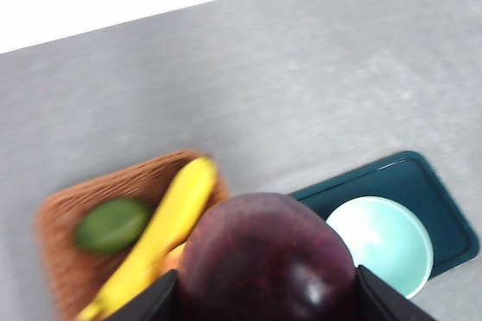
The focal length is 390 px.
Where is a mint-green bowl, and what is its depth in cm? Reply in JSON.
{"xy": [384, 240], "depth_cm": 48.1}
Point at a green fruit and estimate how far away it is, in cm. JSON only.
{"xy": [111, 224], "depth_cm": 41.3}
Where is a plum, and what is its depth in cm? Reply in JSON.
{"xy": [268, 287], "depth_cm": 9.4}
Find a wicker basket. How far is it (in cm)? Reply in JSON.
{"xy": [61, 235], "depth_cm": 41.5}
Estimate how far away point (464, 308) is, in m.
0.472
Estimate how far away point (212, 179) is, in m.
0.427
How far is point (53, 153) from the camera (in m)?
0.511
